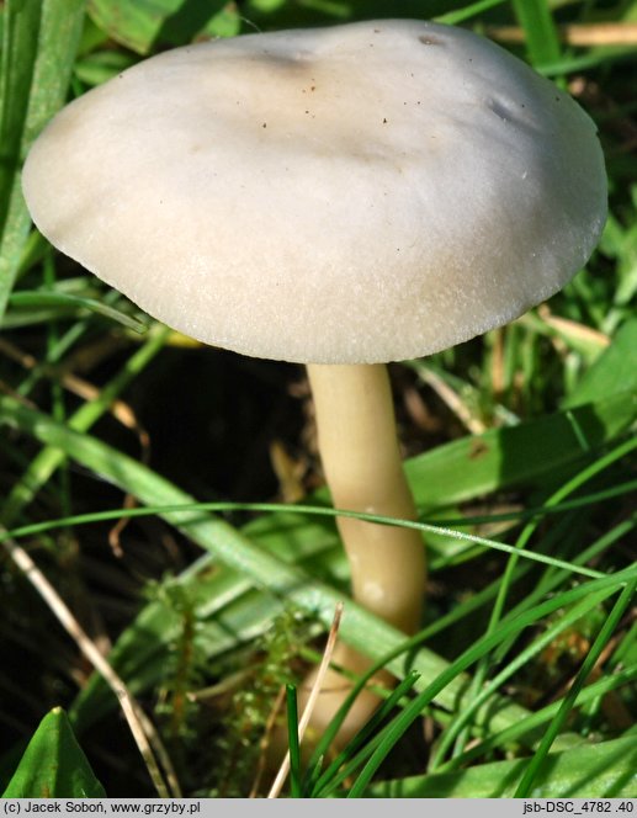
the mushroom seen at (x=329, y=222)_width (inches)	2
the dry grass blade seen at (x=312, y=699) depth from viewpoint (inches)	4
